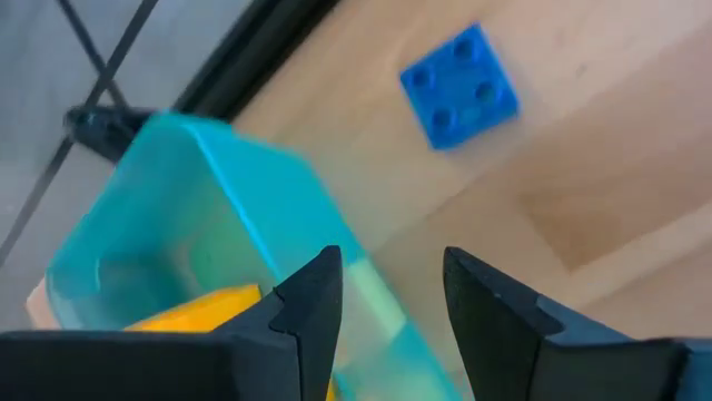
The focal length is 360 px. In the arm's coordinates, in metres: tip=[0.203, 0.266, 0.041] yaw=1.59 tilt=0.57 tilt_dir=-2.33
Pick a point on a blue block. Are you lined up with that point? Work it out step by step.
Blue block: pixel (456, 84)
Where the gripper would land: (429, 252)
Gap right in the image ~ 0.017 m
Gap up in the image ~ 0.059 m
Image right, in the arm's axes = (cos(yaw), sin(yaw)) = (cos(1.59), sin(1.59)) = (-0.019, 1.000)
Image up, in the arm's axes = (-sin(yaw), cos(yaw)) = (-1.000, -0.019)
Move = gap right * image right + gap up * image up = 0.017 * (-0.019, 1.000) + 0.059 * (-1.000, -0.019) = (-0.059, 0.016) m
Target = tip + move = (0.203, 0.266) + (-0.059, 0.016) = (0.144, 0.282) m
Length of the move = sqrt((-0.059)**2 + 0.016**2) = 0.061 m
Lined up (within 0.02 m)? 0.061 >= 0.02, so no
